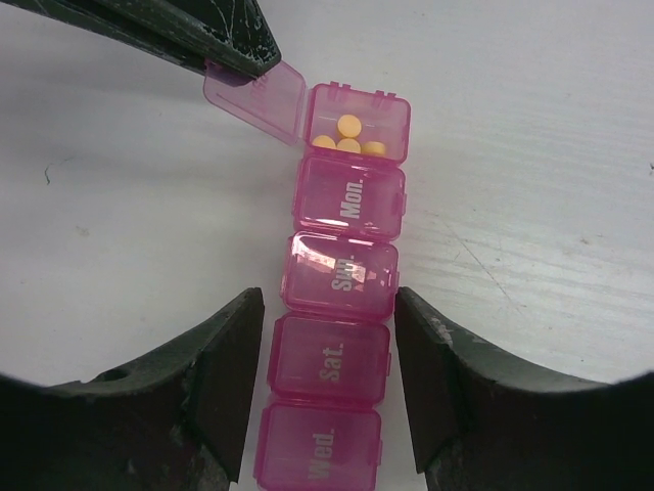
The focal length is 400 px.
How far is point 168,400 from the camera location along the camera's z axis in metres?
0.063

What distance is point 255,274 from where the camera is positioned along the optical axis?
16.5cm

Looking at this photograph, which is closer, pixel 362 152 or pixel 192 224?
pixel 362 152

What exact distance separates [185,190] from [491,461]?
0.522ft

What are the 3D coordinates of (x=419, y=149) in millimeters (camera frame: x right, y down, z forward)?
(36, -40, 167)

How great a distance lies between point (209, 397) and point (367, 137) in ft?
0.337

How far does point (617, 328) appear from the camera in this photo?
14.2 cm

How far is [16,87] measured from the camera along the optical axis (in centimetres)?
20.7

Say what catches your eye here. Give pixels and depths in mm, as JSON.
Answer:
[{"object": "raised end lid", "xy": [257, 97], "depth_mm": 132}, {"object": "pill-box strip", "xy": [342, 276], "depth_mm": 136}]

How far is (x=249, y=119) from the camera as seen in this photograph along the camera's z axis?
0.437 feet

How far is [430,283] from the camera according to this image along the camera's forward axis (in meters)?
0.154

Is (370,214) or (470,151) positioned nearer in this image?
(370,214)

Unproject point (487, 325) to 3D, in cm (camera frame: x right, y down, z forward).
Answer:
(5.8, 3.0, 14.8)

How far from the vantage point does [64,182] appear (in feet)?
0.622

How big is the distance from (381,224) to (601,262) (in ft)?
0.277

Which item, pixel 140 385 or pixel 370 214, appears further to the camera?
pixel 370 214

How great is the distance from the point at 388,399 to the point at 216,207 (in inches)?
4.20

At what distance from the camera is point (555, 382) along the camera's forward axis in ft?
0.210
